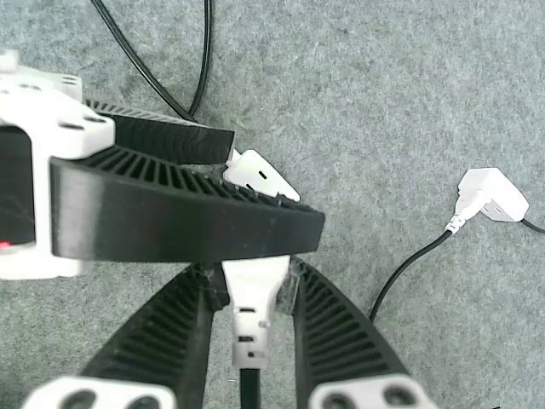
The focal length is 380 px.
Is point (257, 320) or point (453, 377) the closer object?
point (257, 320)

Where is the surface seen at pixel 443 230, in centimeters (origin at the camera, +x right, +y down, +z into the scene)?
(13.5, 2.1, 32.1)

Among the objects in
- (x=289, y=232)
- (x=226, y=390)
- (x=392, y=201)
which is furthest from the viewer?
(x=392, y=201)

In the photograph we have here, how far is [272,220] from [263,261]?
15 millimetres

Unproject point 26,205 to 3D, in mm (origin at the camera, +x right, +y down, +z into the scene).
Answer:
(-53, 0, 80)

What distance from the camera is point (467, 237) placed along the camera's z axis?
0.328 metres

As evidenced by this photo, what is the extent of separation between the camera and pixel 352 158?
0.296m

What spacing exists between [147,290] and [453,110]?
0.275 m

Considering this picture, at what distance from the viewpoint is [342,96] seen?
11.47 inches

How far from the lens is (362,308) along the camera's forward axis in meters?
0.303

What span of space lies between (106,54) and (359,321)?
0.235 m

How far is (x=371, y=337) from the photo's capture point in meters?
0.091

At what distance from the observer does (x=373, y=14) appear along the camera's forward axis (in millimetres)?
295

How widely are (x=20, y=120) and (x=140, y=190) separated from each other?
2.9 cm

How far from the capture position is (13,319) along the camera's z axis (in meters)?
0.239

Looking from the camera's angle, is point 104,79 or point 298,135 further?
point 298,135

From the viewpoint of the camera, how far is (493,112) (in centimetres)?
32.8

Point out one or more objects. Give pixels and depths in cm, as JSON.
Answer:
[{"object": "white two-prong plug", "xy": [251, 307], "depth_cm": 11.0}]
